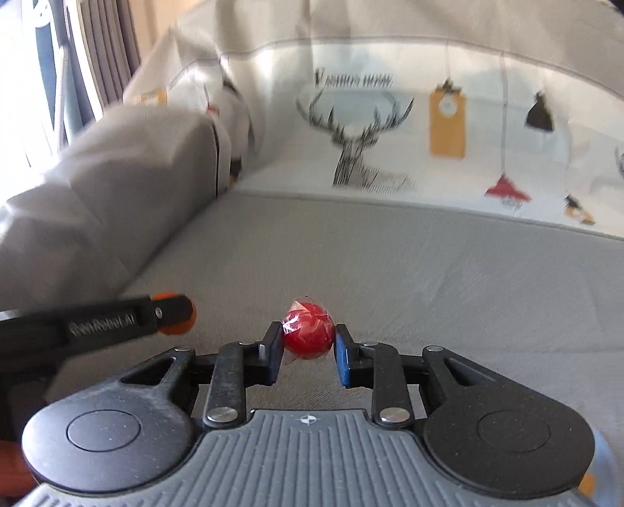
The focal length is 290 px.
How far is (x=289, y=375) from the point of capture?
0.210 m

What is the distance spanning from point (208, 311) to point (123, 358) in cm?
9.5

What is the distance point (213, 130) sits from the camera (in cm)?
33.9

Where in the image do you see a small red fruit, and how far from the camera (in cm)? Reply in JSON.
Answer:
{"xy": [309, 332], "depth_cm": 12.9}

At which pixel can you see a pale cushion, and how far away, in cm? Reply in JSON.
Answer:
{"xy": [429, 129], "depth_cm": 39.8}

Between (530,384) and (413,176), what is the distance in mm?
330

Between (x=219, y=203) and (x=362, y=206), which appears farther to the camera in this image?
(x=219, y=203)

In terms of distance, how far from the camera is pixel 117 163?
9.49 inches

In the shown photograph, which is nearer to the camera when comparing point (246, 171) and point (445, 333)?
point (445, 333)

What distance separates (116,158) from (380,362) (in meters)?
0.304

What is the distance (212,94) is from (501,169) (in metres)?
0.474

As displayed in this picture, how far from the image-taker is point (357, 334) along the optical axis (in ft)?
0.766

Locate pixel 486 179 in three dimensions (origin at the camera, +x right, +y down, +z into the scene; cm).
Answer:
(27.4, -12.7, 37.9)

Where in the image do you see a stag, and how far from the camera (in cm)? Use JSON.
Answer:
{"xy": [351, 158], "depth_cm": 43.2}

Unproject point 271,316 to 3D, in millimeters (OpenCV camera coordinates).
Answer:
(-34, 48, 253)

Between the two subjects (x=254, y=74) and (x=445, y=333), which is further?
(x=254, y=74)

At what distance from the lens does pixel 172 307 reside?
0.157 meters

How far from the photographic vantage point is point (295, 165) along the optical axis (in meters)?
0.468

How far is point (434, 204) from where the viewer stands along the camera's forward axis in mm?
358

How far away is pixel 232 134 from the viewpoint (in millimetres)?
434
